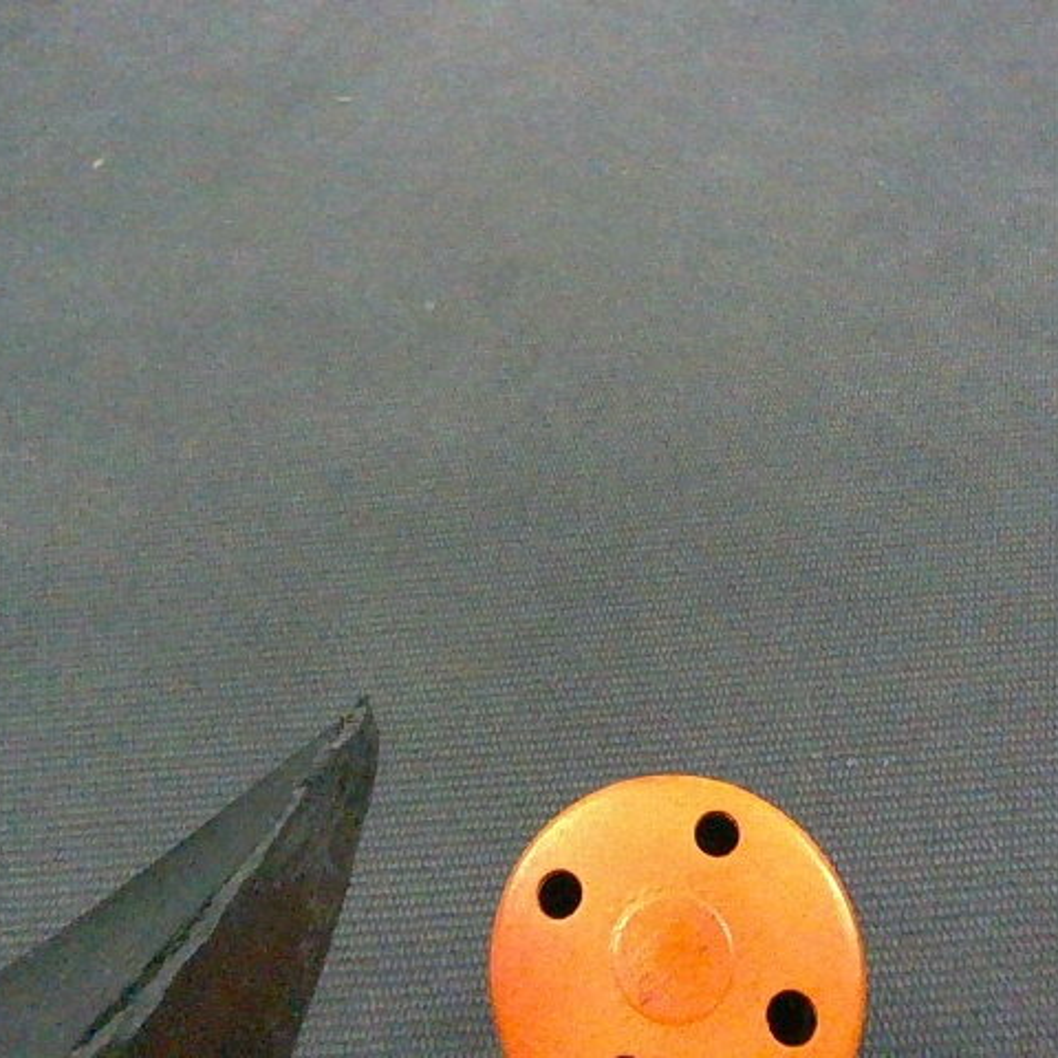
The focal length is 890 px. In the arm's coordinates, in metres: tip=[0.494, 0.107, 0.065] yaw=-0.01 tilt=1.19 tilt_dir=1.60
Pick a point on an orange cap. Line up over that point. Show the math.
Orange cap: pixel (675, 929)
Going straight down, the gripper lands at: (707, 811)
Offset right in the picture: about -0.004 m
Offset up in the picture: about -0.015 m
Picture right, in the arm's axes = (cos(yaw), sin(yaw)) = (cos(-0.01), sin(-0.01)) = (1.000, -0.010)
Picture up, in the arm's axes = (-sin(yaw), cos(yaw)) = (0.010, 1.000)
Move = offset right * picture right + offset up * picture up = -0.004 * (1.000, -0.010) + (-0.015) * (0.010, 1.000) = (-0.004, -0.015) m
New position = tip + move = (0.494, 0.107) + (-0.004, -0.015) = (0.490, 0.092) m
Length of the move = sqrt((-0.004)^2 + (-0.015)^2) = 0.016 m
Lined up before moving (within 0.02 m)? 0.016 < 0.02, so yes
